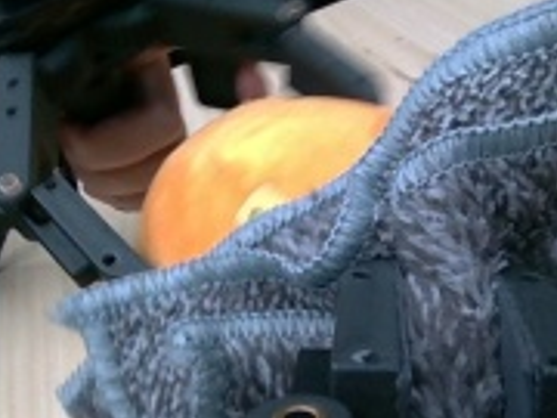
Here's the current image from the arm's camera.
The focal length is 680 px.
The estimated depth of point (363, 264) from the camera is 95 mm.
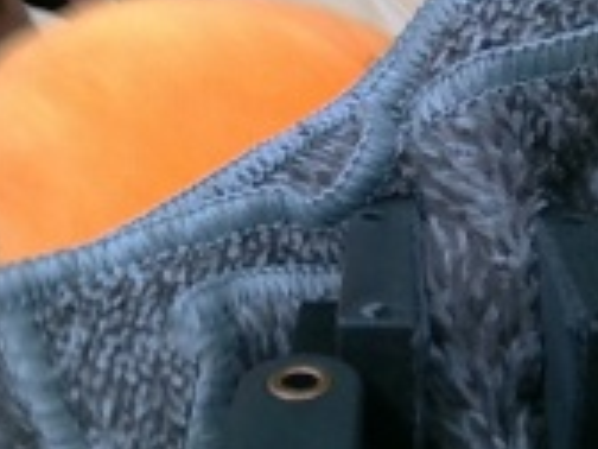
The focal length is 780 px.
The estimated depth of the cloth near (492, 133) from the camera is 92 mm.
